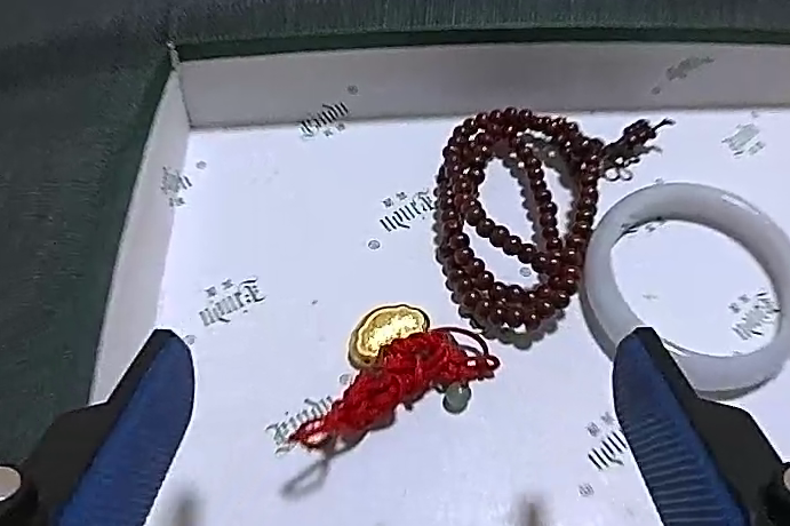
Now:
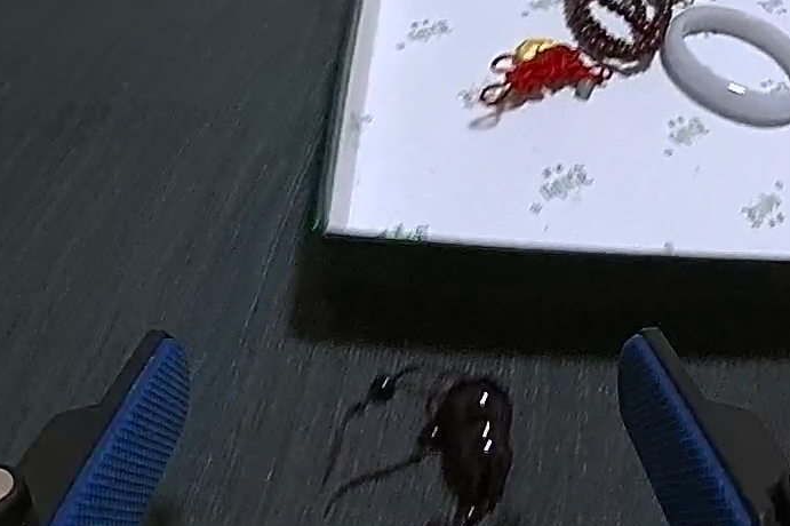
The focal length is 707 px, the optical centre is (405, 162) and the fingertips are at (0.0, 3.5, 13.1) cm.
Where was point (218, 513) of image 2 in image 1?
out of view
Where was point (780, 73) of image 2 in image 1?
[757, 277]
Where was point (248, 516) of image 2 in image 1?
out of view
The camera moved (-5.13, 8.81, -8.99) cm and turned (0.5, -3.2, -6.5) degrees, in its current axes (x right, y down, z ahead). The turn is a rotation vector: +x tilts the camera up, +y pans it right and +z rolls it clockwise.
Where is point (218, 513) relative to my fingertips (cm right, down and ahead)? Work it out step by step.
In image 1: out of view, so can't triangulate
Depth by eye ≈ 14.8 cm
Right of the camera ≈ -4.4 cm
Down from the camera ≈ 8.3 cm
From the fingertips = (right, down, depth) - fingertips = (-4.4, 8.3, 14.8) - (0.0, 3.5, 13.1) = (-4.4, 4.8, 1.7) cm
Between the fingers? no
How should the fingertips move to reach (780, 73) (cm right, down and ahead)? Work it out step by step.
In image 1: (757, 277)
Lens distortion: too large to triangulate
Depth by eye ≈ 27.8 cm
Right of the camera ≈ 16.5 cm
Down from the camera ≈ -3.9 cm
From the fingertips = (right, down, depth) - fingertips = (16.5, -3.9, 27.8) - (0.0, 3.5, 13.1) = (16.5, -7.4, 14.7) cm
Between the fingers? no
